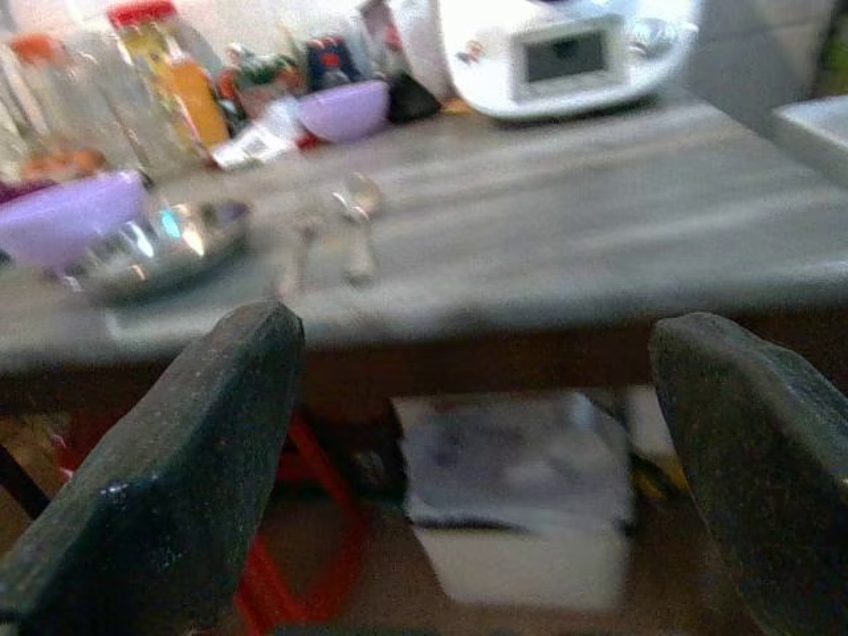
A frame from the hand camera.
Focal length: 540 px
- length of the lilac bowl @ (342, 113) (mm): 132
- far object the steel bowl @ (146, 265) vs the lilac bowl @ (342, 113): lilac bowl
